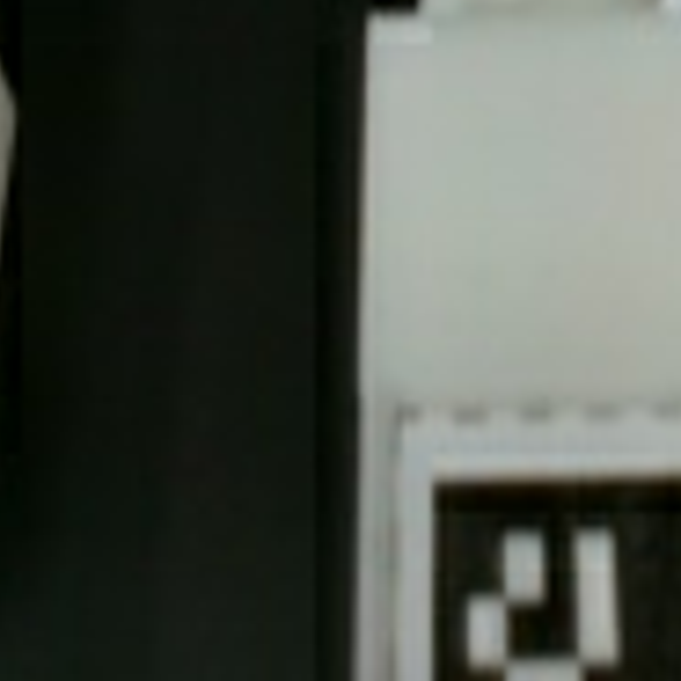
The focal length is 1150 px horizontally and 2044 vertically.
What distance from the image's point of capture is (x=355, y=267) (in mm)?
212

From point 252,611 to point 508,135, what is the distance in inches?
4.89

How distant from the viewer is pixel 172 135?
220 millimetres

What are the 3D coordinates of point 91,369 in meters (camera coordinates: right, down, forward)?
(-0.043, 0.003, 0.211)

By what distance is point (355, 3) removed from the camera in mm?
223

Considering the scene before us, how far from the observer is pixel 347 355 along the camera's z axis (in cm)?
20.9

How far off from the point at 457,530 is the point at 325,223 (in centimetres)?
13.7

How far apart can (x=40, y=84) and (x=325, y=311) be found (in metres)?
0.06

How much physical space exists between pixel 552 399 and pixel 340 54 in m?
0.15

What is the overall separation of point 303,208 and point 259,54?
0.066 feet

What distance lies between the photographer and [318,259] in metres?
0.21

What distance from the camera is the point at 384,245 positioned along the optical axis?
8.4 centimetres

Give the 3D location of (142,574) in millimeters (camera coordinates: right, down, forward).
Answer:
(-33, 22, 203)

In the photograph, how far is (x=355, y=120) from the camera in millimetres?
218

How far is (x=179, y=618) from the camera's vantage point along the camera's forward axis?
201mm

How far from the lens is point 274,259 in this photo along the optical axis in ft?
0.70

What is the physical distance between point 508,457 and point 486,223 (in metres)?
0.01

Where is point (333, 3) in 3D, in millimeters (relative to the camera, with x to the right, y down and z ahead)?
(-2, -37, 224)
